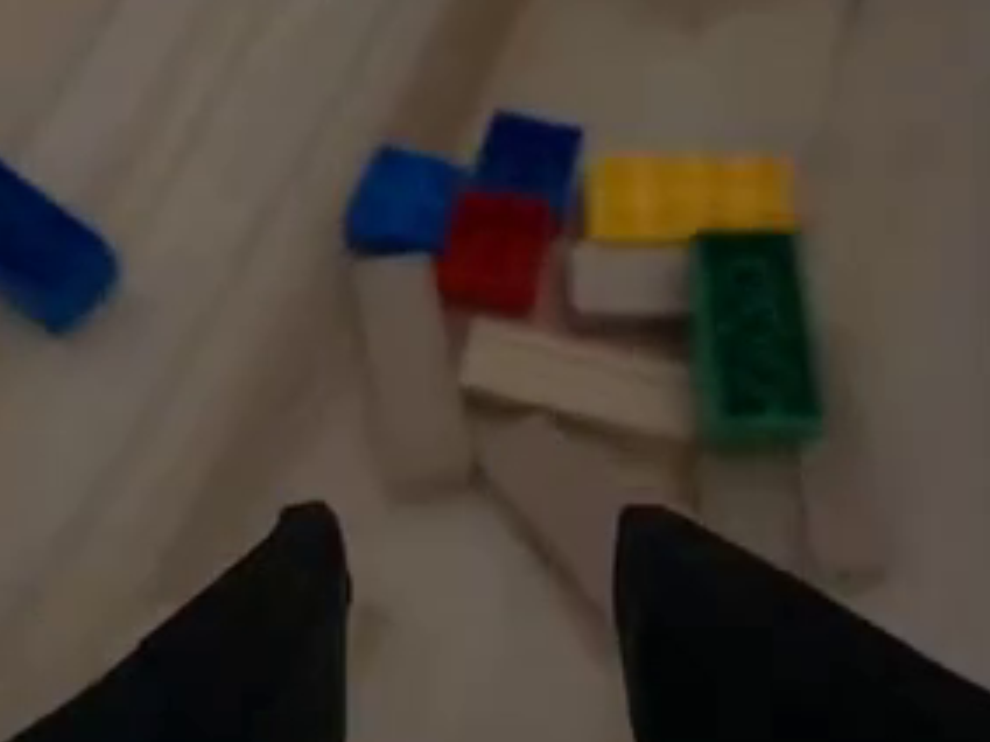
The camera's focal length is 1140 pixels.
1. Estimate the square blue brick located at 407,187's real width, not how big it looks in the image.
About 3.2 centimetres.
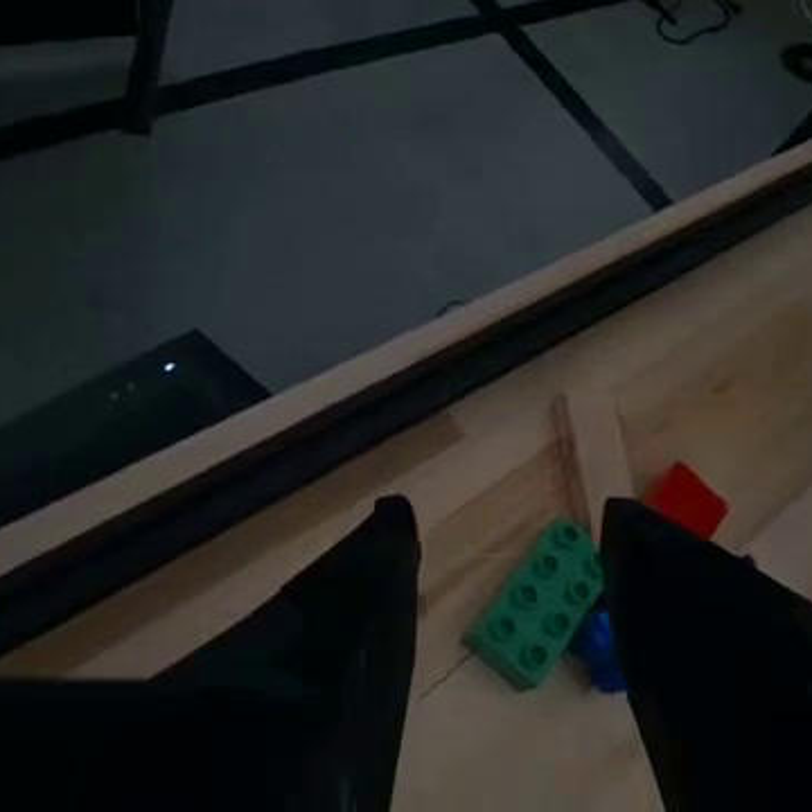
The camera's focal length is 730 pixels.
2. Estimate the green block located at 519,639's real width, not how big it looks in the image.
About 3.1 centimetres.
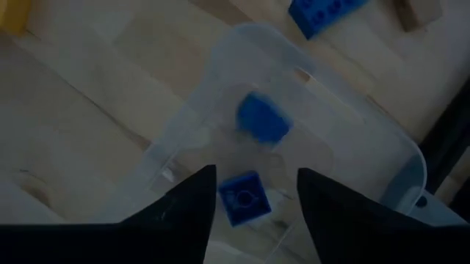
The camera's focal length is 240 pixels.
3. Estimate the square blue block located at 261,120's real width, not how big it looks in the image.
About 2.8 centimetres.
